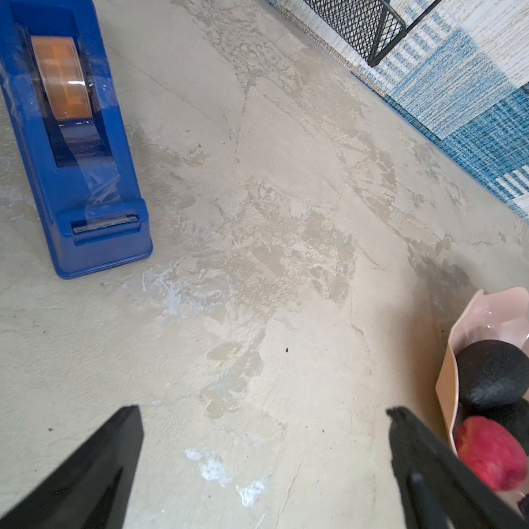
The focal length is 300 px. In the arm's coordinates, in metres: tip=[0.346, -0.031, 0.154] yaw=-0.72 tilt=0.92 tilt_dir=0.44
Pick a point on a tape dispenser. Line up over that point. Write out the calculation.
Tape dispenser: at (63, 137)
Where the gripper would land: (169, 397)
Error right in the picture ~ -0.085 m
Error up in the picture ~ 0.137 m
Picture right, in the arm's axes = (cos(yaw), sin(yaw)) = (cos(-0.72), sin(-0.72)) = (0.752, -0.659)
Picture up, in the arm's axes = (-sin(yaw), cos(yaw)) = (0.659, 0.752)
Move = error right * picture right + error up * picture up = -0.085 * (0.752, -0.659) + 0.137 * (0.659, 0.752) = (0.026, 0.159) m
Goal = tip + move = (0.346, -0.031) + (0.026, 0.159) = (0.372, 0.128) m
Distance to move = sqrt(0.026**2 + 0.159**2) = 0.161 m
Already lined up (within 0.02 m)? 0.161 >= 0.02, so no
